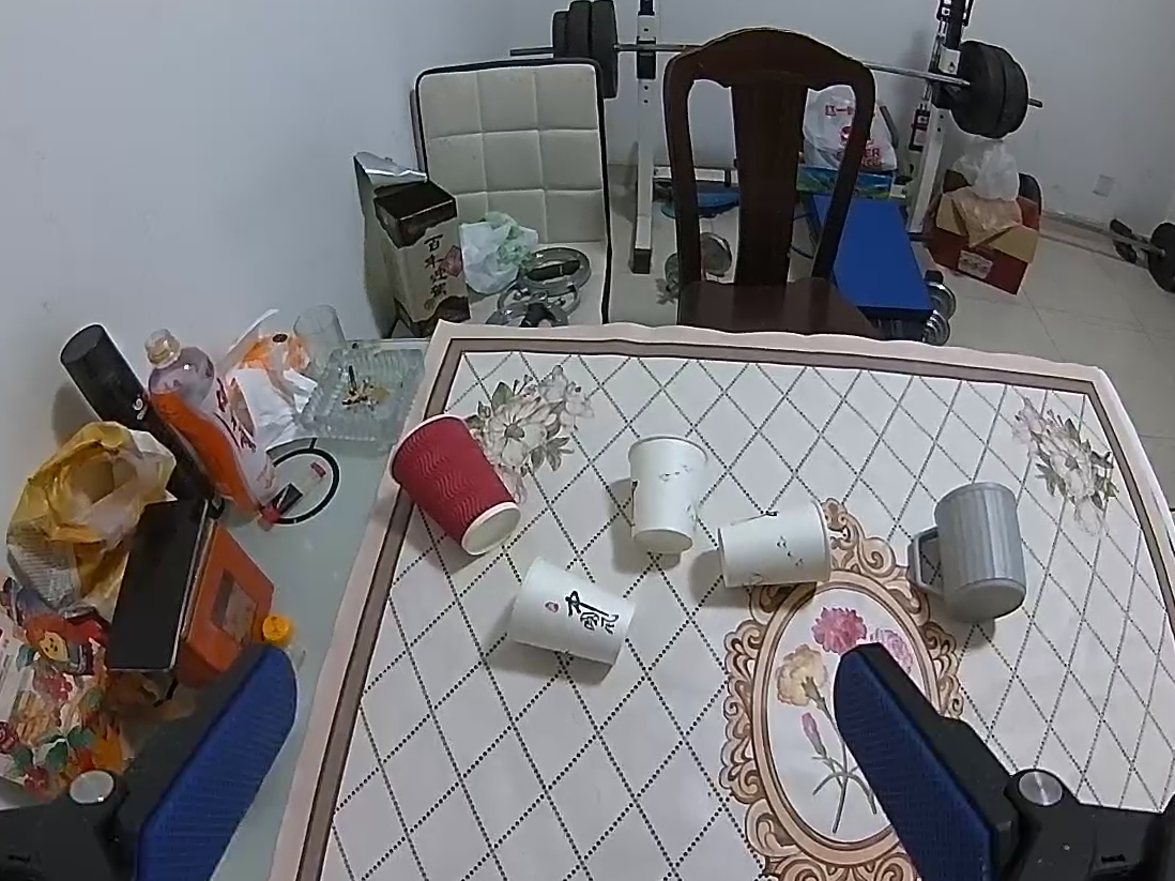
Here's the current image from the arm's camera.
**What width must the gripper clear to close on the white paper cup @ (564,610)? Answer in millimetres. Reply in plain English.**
Roughly 60 mm.

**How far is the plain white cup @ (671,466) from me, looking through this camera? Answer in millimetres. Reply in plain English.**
565 mm or so.

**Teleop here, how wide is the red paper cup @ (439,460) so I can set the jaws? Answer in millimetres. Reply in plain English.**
About 72 mm.

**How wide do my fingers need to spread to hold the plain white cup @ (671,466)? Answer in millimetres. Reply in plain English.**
About 59 mm across.

